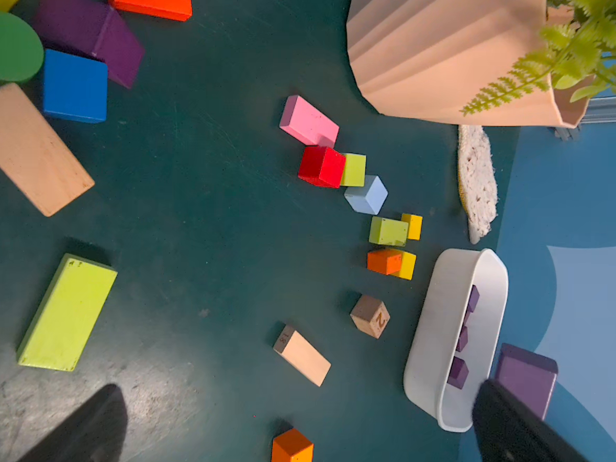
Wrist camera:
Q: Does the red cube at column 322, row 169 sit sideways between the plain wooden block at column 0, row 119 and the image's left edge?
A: No.
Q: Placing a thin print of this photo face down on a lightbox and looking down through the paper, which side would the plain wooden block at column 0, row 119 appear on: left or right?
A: Right.
